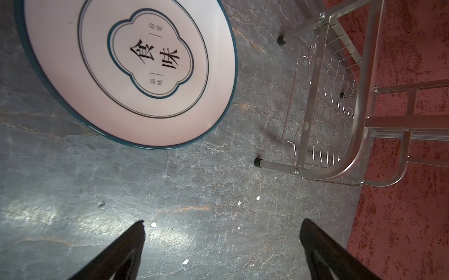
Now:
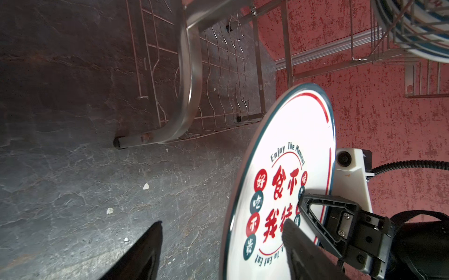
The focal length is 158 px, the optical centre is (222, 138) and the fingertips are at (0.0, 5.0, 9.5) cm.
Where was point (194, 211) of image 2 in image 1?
[275, 235]
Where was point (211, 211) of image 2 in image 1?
[285, 244]
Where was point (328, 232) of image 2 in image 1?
out of view
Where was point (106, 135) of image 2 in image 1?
[253, 155]
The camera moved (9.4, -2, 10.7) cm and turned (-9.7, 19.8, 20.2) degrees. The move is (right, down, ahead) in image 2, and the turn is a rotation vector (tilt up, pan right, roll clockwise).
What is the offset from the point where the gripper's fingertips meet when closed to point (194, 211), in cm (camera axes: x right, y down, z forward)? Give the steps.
Same point in image 1: (275, 235)
Lens distortion: small
Without the rotation = (275, 235) rotated by (9.7, -19.8, -20.2) degrees = (239, 185)
Shift in x = 239 - 194 = 45 px
Pixels from centre = 239 - 222 = 17 px
Depth = (focal length * move right - pixels from centre * move ahead) / shift = (158 * 9.4 - 17 * 10.7) / 45 = (1485.2 - 181.9) / 45 = 1303.3 / 45 = 29.0 cm
Right of the camera: about -5.2 cm
Down from the camera: about 12.5 cm
From the fingertips = (right, down, depth) - fingertips = (-5.2, 12.5, 29.0) - (0.0, 5.0, 9.5) = (-5.2, 7.5, 19.5) cm
Between the fingers? no
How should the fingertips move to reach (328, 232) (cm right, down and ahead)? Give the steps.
Same point in image 1: out of view, so can't triangulate
Depth: about 19.8 cm
Right of the camera: about 13.2 cm
Down from the camera: about 11.0 cm
From the fingertips = (right, down, depth) - fingertips = (13.2, 11.0, 19.8) - (0.0, 5.0, 9.5) = (13.2, 6.0, 10.3) cm
Between the fingers? no
